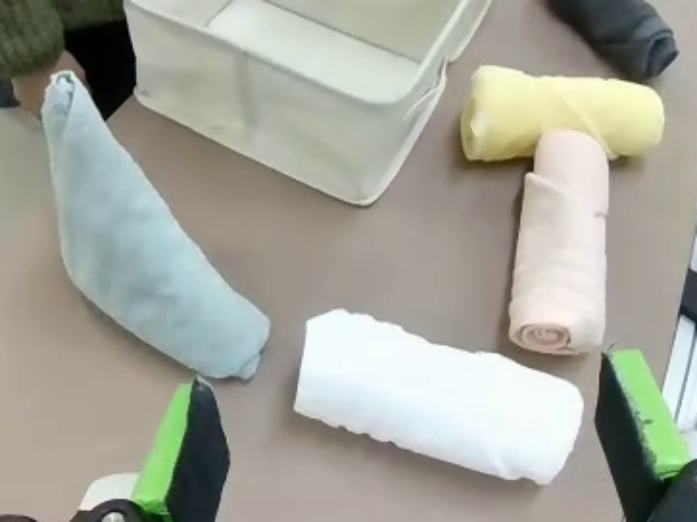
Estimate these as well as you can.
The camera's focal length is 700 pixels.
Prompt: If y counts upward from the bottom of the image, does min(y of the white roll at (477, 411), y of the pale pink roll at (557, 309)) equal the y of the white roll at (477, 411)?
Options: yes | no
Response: yes

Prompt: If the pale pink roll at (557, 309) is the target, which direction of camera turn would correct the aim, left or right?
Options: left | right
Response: right

